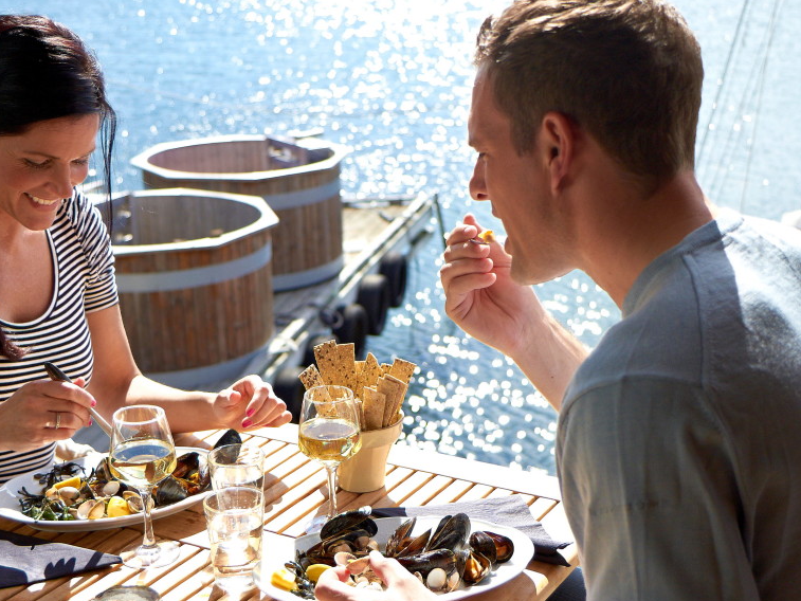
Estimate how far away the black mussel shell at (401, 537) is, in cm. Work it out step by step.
Endpoints: (416, 518), (385, 554)
Physical span: about 7.7 cm
Span in the image = sqrt((416 - 385)^2 + (554 - 518)^2) = 48 px
Focal length: about 1040 px
Distance from the camera = focal length * physical span / span in the image = 1040 * 7.7 / 48 = 166.8 cm
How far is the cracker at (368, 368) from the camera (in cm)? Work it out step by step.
Endpoints: (368, 352), (368, 387)
Physical span: about 6.5 cm
Span in the image = 387 - 352 = 35 px
Distance from the camera = focal length * physical span / span in the image = 1040 * 6.5 / 35 = 193.1 cm
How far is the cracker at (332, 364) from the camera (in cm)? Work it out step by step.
Endpoints: (334, 340), (334, 385)
Physical span: about 8.4 cm
Span in the image = 385 - 340 = 45 px
Distance from the camera = focal length * physical span / span in the image = 1040 * 8.4 / 45 = 194.1 cm
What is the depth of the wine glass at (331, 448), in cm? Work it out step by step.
Endpoints: (321, 385), (321, 528)
Physical span: about 24.4 cm
Span in the image = 528 - 385 = 143 px
Distance from the camera = focal length * physical span / span in the image = 1040 * 24.4 / 143 = 177.5 cm
